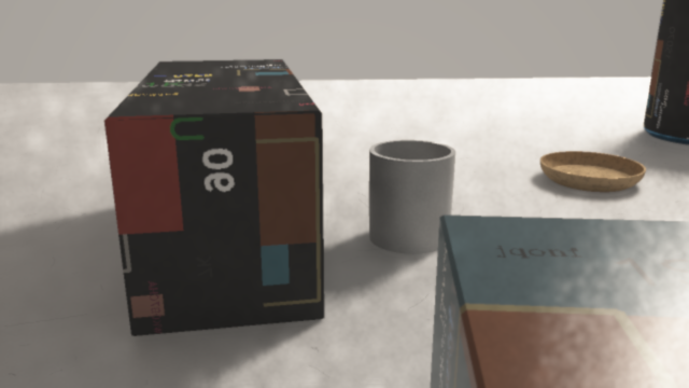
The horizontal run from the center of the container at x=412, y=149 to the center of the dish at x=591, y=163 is 14 cm.
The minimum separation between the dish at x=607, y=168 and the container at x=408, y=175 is 9 cm.
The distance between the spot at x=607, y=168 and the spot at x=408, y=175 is 18 cm.
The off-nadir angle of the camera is 71°.
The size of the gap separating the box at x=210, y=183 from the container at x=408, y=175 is 3 cm.
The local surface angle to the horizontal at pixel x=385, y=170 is 90°.
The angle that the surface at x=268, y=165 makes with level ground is 90°.
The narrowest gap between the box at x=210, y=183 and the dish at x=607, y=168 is 14 cm.
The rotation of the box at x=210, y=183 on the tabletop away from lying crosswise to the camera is 80°.
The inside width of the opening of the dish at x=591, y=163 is 5 cm.
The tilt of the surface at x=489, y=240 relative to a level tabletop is 0°.
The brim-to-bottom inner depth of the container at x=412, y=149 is 4 cm.
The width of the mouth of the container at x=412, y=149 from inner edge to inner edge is 3 cm.
